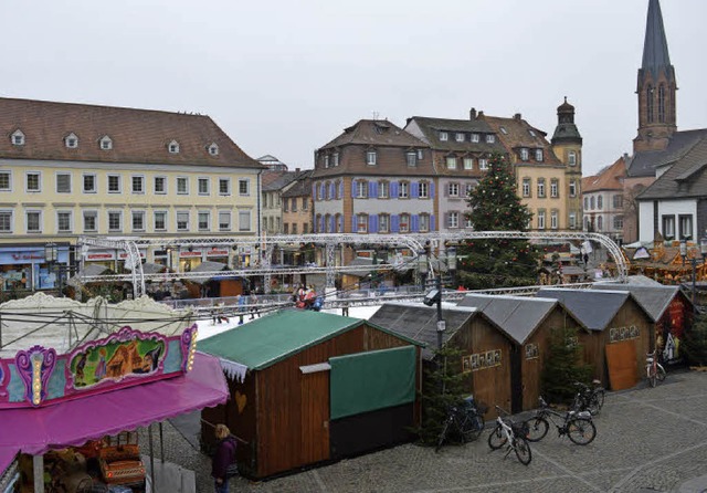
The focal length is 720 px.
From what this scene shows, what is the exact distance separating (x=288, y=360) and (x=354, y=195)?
4403 centimetres

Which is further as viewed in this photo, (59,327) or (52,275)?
(52,275)

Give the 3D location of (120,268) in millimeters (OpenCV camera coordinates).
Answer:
(-13520, 1252, 41812)

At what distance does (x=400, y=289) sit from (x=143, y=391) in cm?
2155

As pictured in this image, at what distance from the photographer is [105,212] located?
49.3m

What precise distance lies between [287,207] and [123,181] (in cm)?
2517

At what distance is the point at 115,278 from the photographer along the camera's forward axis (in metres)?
31.8

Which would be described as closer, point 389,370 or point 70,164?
point 389,370

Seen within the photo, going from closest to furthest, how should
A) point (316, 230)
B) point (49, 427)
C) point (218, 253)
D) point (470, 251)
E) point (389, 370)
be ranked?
1. point (49, 427)
2. point (389, 370)
3. point (470, 251)
4. point (218, 253)
5. point (316, 230)

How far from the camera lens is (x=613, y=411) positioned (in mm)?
18906

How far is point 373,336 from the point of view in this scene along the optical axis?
15.7 meters

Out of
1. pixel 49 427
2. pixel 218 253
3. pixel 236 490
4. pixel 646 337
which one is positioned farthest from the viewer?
pixel 218 253

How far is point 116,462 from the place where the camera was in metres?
12.4

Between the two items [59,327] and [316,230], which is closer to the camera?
[59,327]

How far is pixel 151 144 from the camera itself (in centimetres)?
5191

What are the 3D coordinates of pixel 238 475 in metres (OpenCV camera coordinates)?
(-2.29, 4.54, 14.24)

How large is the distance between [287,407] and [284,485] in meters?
1.48

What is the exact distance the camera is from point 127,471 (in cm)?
1216

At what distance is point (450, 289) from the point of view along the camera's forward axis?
1468 inches

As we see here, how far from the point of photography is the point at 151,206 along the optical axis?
51.1 m

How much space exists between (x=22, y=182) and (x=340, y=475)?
39414mm

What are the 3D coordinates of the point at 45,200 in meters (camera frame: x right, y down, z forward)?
(-20.21, -3.01, 47.25)

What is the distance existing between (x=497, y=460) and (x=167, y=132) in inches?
1731
